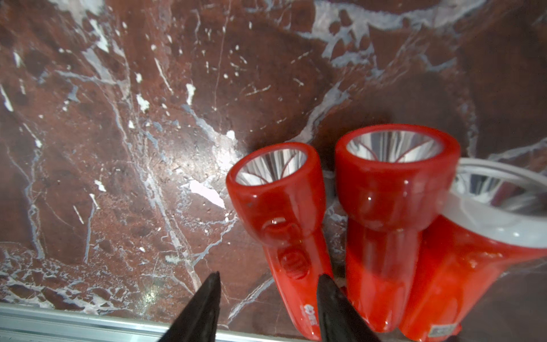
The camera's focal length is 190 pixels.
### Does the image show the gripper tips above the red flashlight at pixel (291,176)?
No.

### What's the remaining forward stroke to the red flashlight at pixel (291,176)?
Around 0.6 centimetres to go.

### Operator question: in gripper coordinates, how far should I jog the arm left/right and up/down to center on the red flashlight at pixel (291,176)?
You'd move 0.9 centimetres to the right and 5.2 centimetres up.

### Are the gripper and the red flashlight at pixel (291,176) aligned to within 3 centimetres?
no

